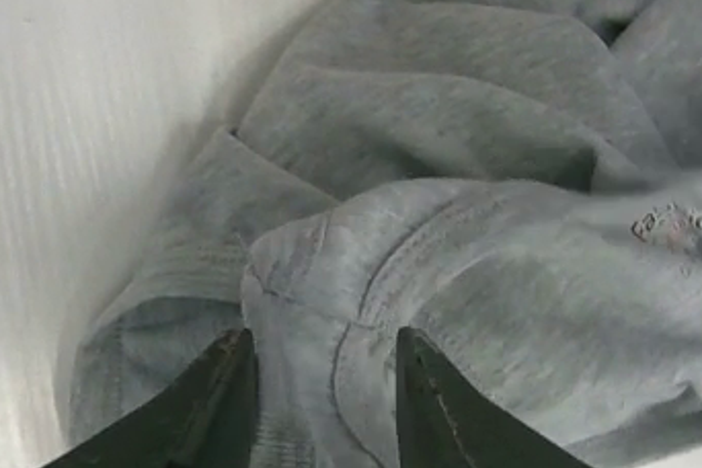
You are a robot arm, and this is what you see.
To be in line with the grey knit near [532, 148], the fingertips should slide 55 millimeters to the right.
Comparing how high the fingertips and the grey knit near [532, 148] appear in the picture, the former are lower.
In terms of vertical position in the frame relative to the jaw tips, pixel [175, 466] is further down.
